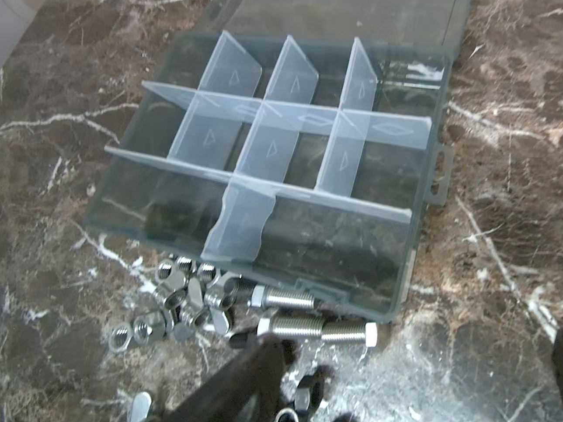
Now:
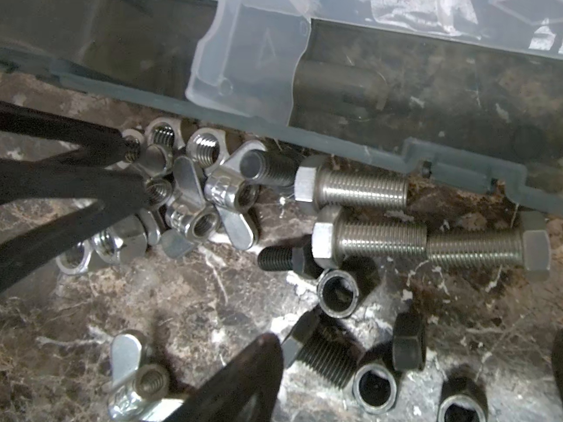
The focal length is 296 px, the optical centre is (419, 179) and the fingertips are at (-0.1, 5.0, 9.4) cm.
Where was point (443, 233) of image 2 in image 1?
[334, 324]
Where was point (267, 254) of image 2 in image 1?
[234, 338]
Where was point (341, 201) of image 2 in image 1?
[278, 305]
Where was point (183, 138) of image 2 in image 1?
[196, 265]
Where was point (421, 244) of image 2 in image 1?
[318, 331]
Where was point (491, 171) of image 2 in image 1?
[335, 295]
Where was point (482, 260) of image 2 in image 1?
[349, 341]
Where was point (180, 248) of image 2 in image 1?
[184, 334]
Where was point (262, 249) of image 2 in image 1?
[232, 334]
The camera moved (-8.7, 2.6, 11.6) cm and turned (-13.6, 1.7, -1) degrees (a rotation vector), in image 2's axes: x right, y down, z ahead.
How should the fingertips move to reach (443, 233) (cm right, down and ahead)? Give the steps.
In image 1: (334, 324)
Lens distortion: small
Without the rotation = (334, 324) rotated by (13.6, -1.7, 1) degrees = (330, 244)
Parallax in x = 330 - 443 = -113 px
Pixels from centre = 330 - 419 = -89 px
Depth = (focal length × move right - pixels from centre × move ahead) / parallax = (296 × (-8.7) - (-89) × 11.6) / (-113) = (-2575.2 - (-1032.4)) / (-113) = -1542.8 / (-113) = 13.7 cm
Right of the camera = (x - centre x) × depth / focal length = (443 - 419) × 13.7 / 296 = 1.1 cm
Down from the camera = (y - centre y) × depth / focal length = (233 - 179) × 13.7 / 296 = 2.5 cm
From the fingertips = (right, down, depth) - fingertips = (1.1, 2.5, 13.7) - (-0.1, 5.0, 9.4) = (1.2, -2.5, 4.3) cm
Between the fingers? no
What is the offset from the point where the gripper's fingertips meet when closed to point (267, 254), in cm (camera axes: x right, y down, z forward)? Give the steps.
In image 1: (234, 338)
Lens distortion: small, but non-square pixels can throw off triangulation
Estimated depth ≈ 14.4 cm
Right of the camera = (x - centre x) × depth / focal length = (267 - 419) × 14.4 / 296 = -7.4 cm
Down from the camera = (y - centre y) × depth / focal length = (254 - 179) × 14.4 / 296 = 3.6 cm
From the fingertips = (right, down, depth) - fingertips = (-7.4, 3.6, 14.4) - (-0.1, 5.0, 9.4) = (-7.3, -1.4, 5.0) cm
Between the fingers? no
